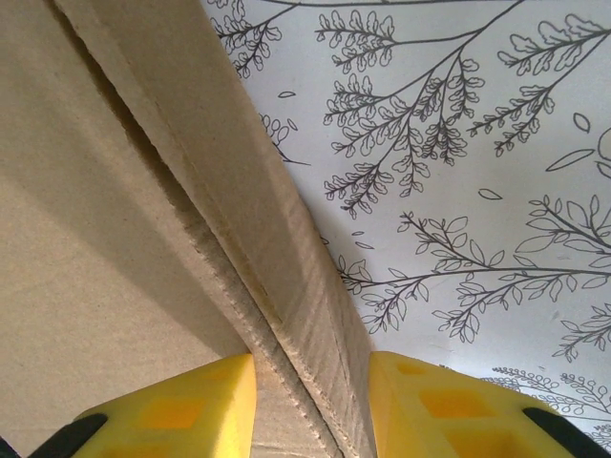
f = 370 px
direct distance the spot at (484, 49)–the spot at (227, 254) (m)	0.070
distance the spot at (555, 217) to the spot at (398, 153) (m)	0.041
nearest to cam (the spot at (344, 373)|the spot at (227, 254))	spot at (227, 254)
